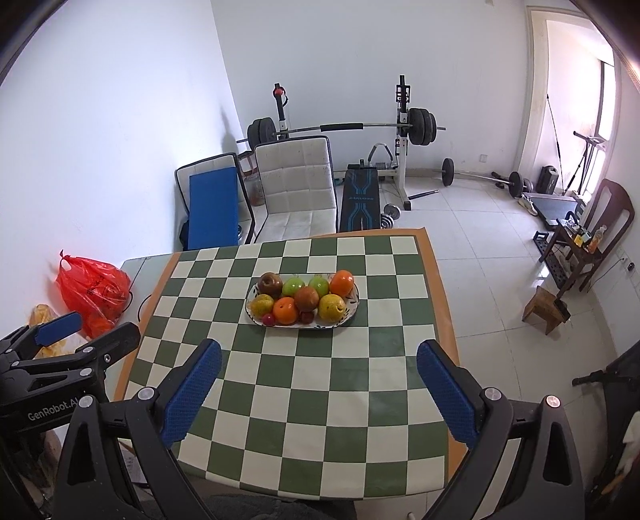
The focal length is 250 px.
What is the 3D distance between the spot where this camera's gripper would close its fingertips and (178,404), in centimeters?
8.0

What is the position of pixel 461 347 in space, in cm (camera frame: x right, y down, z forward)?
(77.1, 41.0, 112.8)

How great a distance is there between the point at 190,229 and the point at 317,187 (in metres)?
0.722

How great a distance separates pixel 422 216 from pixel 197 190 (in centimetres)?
166.0

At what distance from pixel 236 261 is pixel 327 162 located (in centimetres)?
73.6

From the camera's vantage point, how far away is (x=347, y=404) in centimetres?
43.2

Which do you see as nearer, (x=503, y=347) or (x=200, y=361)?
(x=200, y=361)

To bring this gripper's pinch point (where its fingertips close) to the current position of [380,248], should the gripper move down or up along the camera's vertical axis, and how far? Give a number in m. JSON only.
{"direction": "up", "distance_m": 0.102}

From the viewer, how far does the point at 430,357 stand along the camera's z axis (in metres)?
0.096

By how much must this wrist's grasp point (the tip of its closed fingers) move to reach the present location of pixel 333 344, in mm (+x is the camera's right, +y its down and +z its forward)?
(33, 122, 393)

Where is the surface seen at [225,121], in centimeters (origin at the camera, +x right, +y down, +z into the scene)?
(-79.4, -127.9, 171.7)

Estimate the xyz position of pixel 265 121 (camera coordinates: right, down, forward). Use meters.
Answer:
(-0.415, -1.168, 1.646)

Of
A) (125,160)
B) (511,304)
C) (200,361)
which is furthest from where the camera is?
(511,304)

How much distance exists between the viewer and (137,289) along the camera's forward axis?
2.360ft

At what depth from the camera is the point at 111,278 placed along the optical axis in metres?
0.643

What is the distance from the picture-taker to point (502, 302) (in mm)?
1248

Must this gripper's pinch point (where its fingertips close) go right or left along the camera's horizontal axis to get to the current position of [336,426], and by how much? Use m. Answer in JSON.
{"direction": "right", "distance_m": 0.034}

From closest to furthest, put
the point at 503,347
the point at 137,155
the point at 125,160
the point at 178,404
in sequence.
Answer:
the point at 178,404
the point at 125,160
the point at 137,155
the point at 503,347

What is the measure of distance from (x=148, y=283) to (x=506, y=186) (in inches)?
126.92

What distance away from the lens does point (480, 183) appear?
7.084 ft

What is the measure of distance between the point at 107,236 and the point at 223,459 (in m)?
0.946

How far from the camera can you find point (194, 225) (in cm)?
119.9

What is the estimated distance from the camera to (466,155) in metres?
2.037

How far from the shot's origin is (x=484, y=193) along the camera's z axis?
6.654ft

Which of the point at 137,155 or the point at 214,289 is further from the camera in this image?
the point at 137,155

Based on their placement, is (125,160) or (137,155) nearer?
(125,160)

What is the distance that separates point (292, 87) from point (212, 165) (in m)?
1.232
